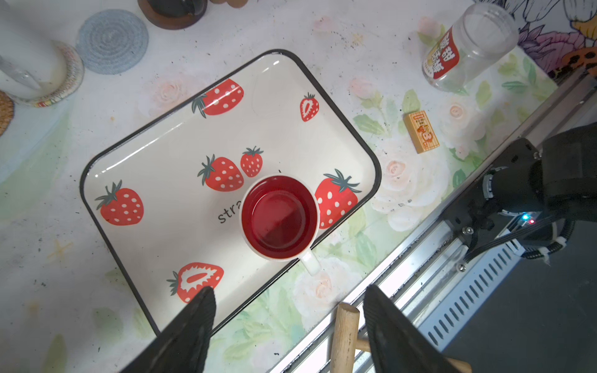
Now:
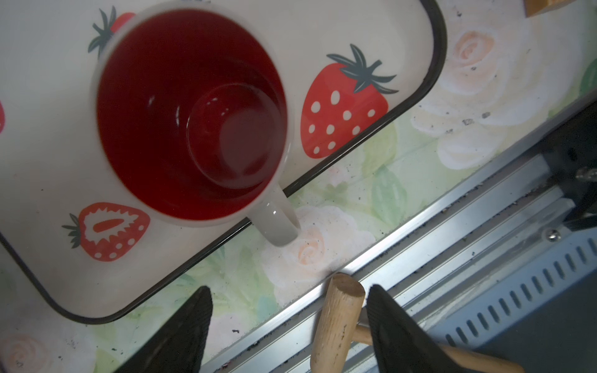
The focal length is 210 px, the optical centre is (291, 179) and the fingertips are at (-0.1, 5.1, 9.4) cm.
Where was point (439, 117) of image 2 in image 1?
[385, 203]
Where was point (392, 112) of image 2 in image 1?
[360, 202]
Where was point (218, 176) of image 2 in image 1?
[269, 242]
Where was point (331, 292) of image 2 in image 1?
[339, 313]
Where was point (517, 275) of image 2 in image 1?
[450, 296]
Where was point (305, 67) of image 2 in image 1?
[312, 180]
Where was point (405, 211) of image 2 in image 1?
[376, 258]
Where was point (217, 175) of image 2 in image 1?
[269, 241]
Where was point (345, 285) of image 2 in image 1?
[347, 307]
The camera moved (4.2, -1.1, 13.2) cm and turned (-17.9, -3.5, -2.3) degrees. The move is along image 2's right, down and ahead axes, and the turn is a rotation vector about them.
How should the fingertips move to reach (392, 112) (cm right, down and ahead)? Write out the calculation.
Match in image 1: (360, 202)
Lens distortion: small, but non-square pixels can throw off triangulation
Depth ≈ 15.2 cm
Right of the camera ≈ 7.4 cm
Down from the camera ≈ -4.6 cm
Offset = (right, down, depth) - fingertips = (7.4, -4.6, 15.2) - (-0.1, 5.1, 9.4) = (7.5, -9.7, 5.8) cm
Would closing now pinch that exact spot? no
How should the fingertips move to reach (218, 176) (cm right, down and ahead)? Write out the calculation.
Match in image 1: (269, 242)
Lens distortion: small
Without the rotation = (269, 242) rotated by (17.9, 3.5, 2.3) degrees = (282, 174)
Shift in x = 282 - 218 = 64 px
Pixels from centre = 282 - 291 = -9 px
Depth = (focal length * move right - pixels from centre * move ahead) / shift = (210 * 4.2 - (-9) * 13.2) / 64 = (882 - (-118.8)) / 64 = 1000.8 / 64 = 15.6 cm
Right of the camera = (x - centre x) * depth / focal length = (218 - 291) * 15.6 / 210 = -5.4 cm
Down from the camera = (y - centre y) * depth / focal length = (176 - 179) * 15.6 / 210 = -0.2 cm
Offset = (right, down, depth) - fingertips = (-5.4, -0.2, 15.6) - (-0.1, 5.1, 9.4) = (-5.3, -5.3, 6.2) cm
Would closing now pinch that exact spot? no
